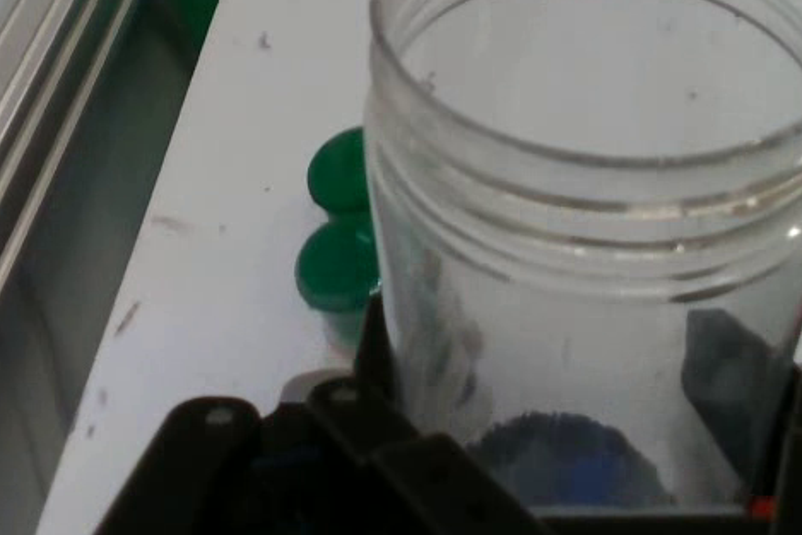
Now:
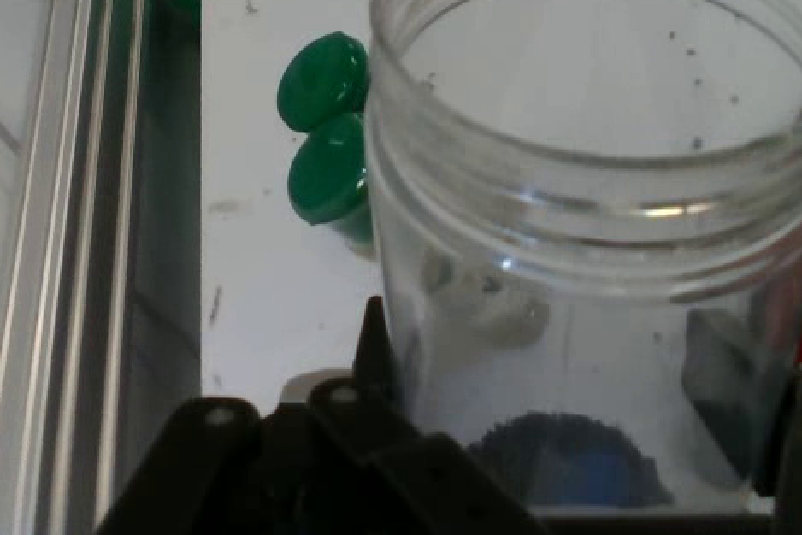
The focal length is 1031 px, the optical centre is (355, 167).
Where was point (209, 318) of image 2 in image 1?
[115, 329]
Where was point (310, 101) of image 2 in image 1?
[342, 185]
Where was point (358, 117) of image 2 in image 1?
hidden
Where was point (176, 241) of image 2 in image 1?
[72, 220]
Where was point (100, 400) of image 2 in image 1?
out of view
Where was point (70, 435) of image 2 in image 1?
out of view
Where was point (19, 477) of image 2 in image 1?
out of view
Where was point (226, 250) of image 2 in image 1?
[157, 268]
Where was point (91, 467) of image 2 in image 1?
out of view
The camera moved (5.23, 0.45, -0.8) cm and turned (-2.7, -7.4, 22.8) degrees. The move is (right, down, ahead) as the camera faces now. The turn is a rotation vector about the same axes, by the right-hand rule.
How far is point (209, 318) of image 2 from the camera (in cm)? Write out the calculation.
Same point in image 1: (115, 329)
Lens distortion: small
With the camera's turn undone = (115, 329) rotated by (2.7, 7.4, -22.8) degrees = (319, 331)
Parallax in x = 319 − 209 = 110 px
Pixels from centre = 319 − 355 = -36 px
Depth = (focal length × move right − pixels from centre × move ahead) / parallax = (1031 × 5.23 − (-36) × (-0.8)) / 110 = (5392.13 − 28.8) / 110 = 5363.33 / 110 = 48.8 cm
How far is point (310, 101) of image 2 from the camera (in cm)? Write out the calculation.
Same point in image 1: (342, 185)
Lens distortion: small
With the camera's turn undone = (342, 185) rotated by (2.7, 7.4, -22.8) degrees = (471, 115)
Parallax in x = 471 − 310 = 161 px
Pixels from centre = 471 − 355 = 116 px
Depth = (focal length × move right − pixels from centre × move ahead) / parallax = (1031 × 5.23 − 116 × (-0.8)) / 161 = (5392.13 − (-92.8)) / 161 = 5484.93 / 161 = 34.1 cm
